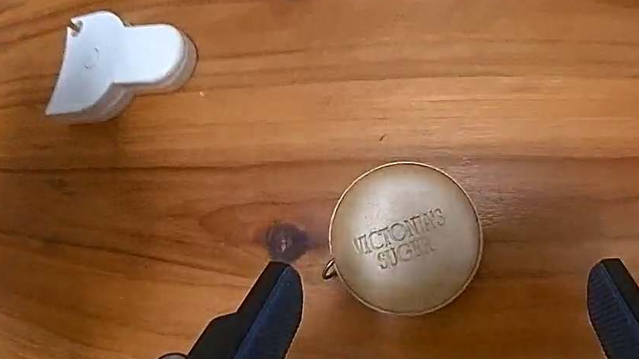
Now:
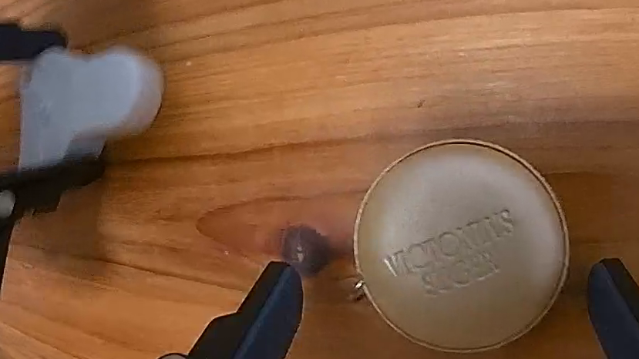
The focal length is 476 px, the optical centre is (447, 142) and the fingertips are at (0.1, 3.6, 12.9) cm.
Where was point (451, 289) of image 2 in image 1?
[398, 265]
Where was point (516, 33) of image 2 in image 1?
[454, 91]
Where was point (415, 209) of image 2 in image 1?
[375, 207]
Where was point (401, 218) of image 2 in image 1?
[365, 212]
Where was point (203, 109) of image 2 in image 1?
[212, 130]
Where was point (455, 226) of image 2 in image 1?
[403, 219]
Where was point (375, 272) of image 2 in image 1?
[343, 252]
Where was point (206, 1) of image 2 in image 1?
[219, 46]
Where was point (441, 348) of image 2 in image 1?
[389, 312]
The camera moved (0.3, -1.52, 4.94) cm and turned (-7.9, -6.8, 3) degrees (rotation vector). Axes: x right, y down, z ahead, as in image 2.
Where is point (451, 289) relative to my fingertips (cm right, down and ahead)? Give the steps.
Same point in image 1: (398, 265)
Lens distortion: small
Without the rotation = (398, 265) rotated by (7.9, 6.8, -3) degrees = (460, 197)
Disparity in y = 197 − 289 = -92 px
Pixels from centre = 197 − 142 = 55 px
Depth = (focal length × move down − pixels from centre × move ahead) / disparity = (476 × (-1.52) − 55 × 4.94) / (-92) = (-723.52 − 271.7) / (-92) = -995.22 / (-92) = 10.8 cm
Right of the camera ≈ 0.1 cm
Down from the camera ≈ 3.5 cm
From the fingertips = (right, down, depth) − fingertips = (0.1, 3.5, 10.8) − (0.1, 3.6, 12.9) = (0.0, -0.1, -2.1) cm
If I closed now, would that point be between the fingertips? yes
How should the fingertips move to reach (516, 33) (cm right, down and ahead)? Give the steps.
Same point in image 1: (454, 91)
Lens distortion: too large to triangulate
Depth ≈ 12.8 cm
Right of the camera = (x − centre x) × depth / focal length = (516 − 447) × 12.8 / 476 = 1.9 cm
Down from the camera = (y − centre y) × depth / focal length = (33 − 142) × 12.8 / 476 = -2.9 cm
From the fingertips = (right, down, depth) − fingertips = (1.9, -2.9, 12.8) − (0.1, 3.6, 12.9) = (1.8, -6.5, -0.1) cm
If I closed now, would that point be between the fingertips? no
